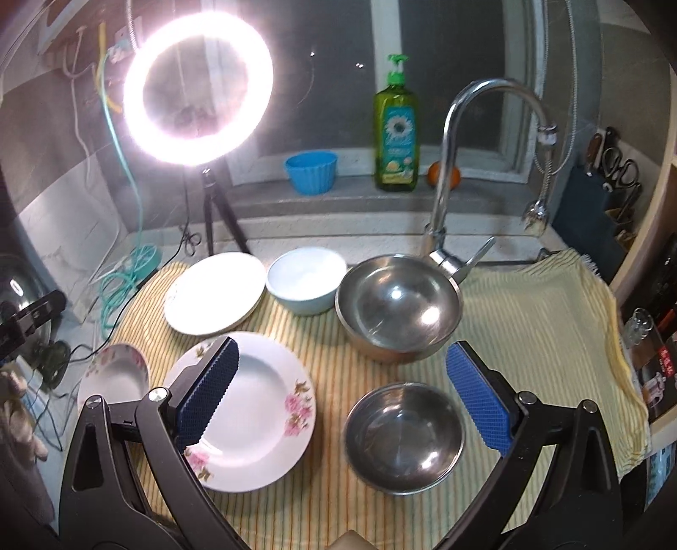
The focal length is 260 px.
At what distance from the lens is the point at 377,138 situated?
1.506 ft

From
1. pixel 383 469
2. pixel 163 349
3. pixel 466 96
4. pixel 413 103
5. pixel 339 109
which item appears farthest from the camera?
pixel 339 109

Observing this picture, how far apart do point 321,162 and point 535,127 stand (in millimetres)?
553

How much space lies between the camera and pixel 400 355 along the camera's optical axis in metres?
0.24

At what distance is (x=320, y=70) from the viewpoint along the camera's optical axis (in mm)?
444

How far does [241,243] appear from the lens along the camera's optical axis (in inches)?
18.53

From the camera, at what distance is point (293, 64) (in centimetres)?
43.1

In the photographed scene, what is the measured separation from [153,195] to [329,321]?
0.54 metres

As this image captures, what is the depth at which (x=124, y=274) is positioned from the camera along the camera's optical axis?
1.489 feet

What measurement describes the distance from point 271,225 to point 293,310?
0.27m

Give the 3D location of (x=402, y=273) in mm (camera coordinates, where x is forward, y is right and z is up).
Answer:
(334, 80, -2)

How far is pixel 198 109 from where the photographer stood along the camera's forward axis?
1.087ft

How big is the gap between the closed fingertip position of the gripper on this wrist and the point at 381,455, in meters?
0.15

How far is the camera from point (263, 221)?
1.772 feet

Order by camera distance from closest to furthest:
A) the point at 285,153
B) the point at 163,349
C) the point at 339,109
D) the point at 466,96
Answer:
the point at 466,96, the point at 163,349, the point at 339,109, the point at 285,153

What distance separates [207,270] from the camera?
0.42 meters

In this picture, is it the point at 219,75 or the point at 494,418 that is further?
the point at 219,75

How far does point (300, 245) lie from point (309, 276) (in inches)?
6.91

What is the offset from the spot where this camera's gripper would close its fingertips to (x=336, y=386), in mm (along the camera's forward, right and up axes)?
(143, -6, -91)

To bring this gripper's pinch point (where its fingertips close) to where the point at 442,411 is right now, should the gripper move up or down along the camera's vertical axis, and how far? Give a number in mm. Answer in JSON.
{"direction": "down", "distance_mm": 94}

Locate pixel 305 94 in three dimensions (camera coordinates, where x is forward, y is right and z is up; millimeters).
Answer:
(481, -77, 391)

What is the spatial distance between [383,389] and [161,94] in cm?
56.9

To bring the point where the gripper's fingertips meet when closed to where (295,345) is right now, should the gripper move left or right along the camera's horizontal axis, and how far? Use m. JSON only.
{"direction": "left", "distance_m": 0.058}

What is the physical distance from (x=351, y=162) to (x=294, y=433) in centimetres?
55.0

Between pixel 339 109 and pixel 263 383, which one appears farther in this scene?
pixel 339 109

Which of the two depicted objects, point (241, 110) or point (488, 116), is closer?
point (241, 110)

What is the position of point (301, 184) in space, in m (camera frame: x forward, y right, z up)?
(0.509, -0.078, 0.176)
